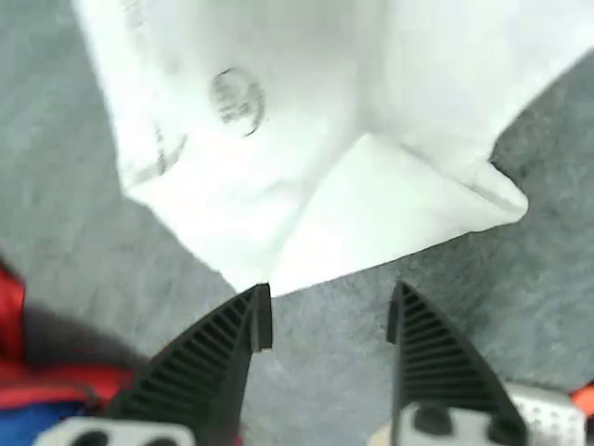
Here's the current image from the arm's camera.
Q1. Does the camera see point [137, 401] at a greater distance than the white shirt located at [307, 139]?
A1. Nope

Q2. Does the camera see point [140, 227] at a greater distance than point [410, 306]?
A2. Yep

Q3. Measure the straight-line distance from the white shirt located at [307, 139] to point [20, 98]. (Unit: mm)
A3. About 132 millimeters

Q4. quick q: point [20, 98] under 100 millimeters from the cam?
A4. Nope

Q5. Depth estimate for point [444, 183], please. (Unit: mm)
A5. About 198 millimeters

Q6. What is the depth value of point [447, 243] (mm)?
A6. About 214 millimeters

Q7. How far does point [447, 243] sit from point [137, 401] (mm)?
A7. About 171 millimeters

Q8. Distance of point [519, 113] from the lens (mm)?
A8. About 191 millimeters

